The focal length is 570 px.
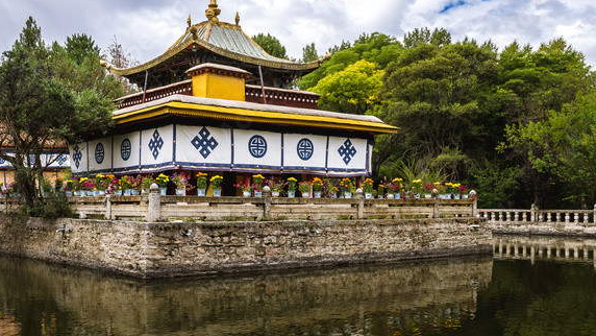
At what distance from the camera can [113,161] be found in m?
25.3

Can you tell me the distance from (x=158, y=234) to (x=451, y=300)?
831cm

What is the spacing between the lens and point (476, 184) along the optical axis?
4454 cm

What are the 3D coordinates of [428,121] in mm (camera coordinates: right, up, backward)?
(9332, 3341, -44178)

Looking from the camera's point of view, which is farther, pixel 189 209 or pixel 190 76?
pixel 190 76

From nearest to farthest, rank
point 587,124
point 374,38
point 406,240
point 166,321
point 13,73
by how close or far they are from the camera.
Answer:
1. point 166,321
2. point 13,73
3. point 406,240
4. point 587,124
5. point 374,38

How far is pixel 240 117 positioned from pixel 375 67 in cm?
2737

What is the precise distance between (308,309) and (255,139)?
466 inches

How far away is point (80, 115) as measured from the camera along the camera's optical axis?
70.9ft

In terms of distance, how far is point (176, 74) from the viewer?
27.0 metres

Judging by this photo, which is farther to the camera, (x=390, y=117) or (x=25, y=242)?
(x=390, y=117)

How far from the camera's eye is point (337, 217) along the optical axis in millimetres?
21775

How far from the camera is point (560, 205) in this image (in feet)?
146

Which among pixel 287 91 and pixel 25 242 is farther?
pixel 287 91

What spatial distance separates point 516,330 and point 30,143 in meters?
18.6

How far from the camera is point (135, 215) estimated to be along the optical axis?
58.3 ft

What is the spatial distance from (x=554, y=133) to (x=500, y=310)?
30164mm

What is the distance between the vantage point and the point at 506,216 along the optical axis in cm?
4255

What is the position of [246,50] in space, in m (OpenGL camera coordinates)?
(-2.56, 5.67, -28.01)

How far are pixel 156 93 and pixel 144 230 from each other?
1137 cm

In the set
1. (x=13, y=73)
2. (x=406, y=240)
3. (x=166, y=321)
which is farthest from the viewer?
(x=406, y=240)

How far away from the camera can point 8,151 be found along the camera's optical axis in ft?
133

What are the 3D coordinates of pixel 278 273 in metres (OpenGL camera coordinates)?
(-0.66, -3.49, -18.91)
